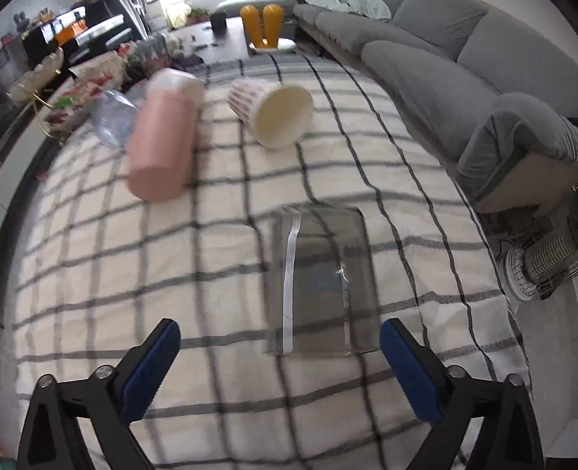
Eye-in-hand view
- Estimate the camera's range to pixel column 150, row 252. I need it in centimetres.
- Roughly 19.5 centimetres from the viewpoint.
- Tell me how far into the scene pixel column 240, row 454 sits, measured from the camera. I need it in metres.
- I'd estimate 0.119 metres.
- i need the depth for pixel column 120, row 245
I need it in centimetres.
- I'd estimate 20.0 centimetres.
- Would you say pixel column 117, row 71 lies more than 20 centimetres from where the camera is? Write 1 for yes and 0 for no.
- 1
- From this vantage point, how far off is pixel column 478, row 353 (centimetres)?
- That's 14.8 centimetres.
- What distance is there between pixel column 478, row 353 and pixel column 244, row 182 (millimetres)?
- ~274 millimetres
